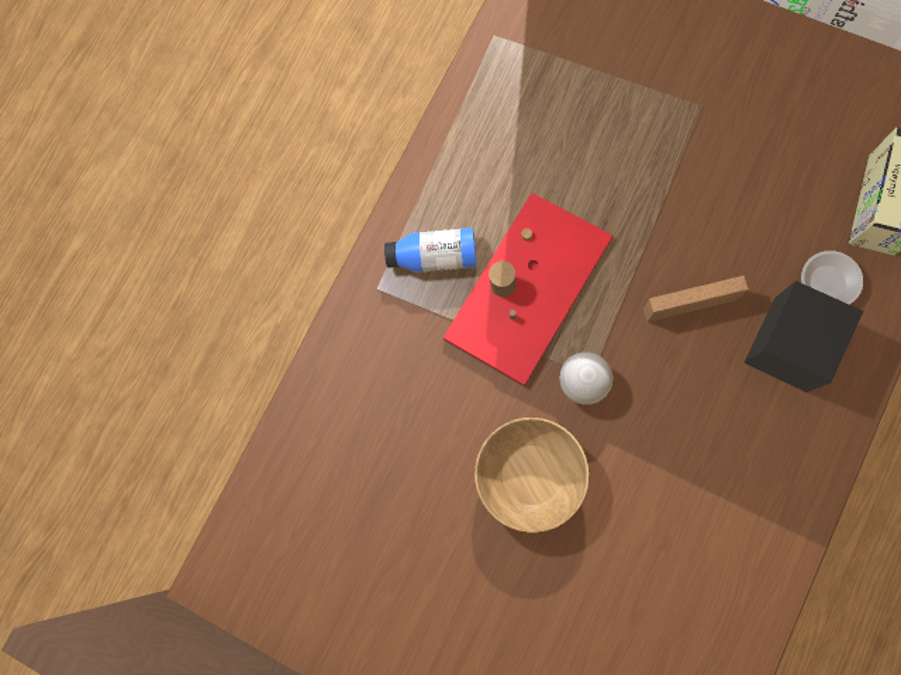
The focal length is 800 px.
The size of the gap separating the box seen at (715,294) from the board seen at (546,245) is 7 centimetres.
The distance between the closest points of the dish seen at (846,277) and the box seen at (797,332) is 1 centimetre.
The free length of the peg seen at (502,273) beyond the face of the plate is 5 centimetres.
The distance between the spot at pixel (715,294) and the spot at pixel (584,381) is 18 centimetres.
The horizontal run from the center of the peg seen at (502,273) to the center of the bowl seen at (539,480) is 22 centimetres.
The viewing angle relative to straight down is 13°.
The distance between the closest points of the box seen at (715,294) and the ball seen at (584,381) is 7 centimetres.
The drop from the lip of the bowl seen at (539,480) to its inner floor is 4 centimetres.
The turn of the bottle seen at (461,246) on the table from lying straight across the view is 4°.
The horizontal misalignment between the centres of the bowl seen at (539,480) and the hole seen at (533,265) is 25 centimetres.
